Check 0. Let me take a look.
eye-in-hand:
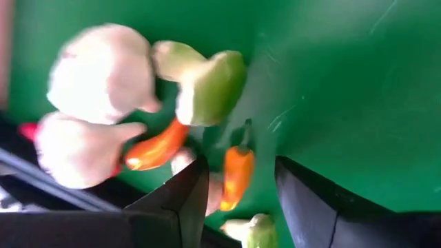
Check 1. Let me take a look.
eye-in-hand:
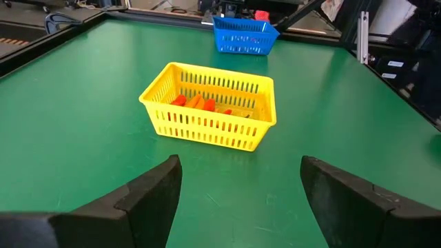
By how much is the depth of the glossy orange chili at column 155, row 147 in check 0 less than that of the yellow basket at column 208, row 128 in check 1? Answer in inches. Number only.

6.2

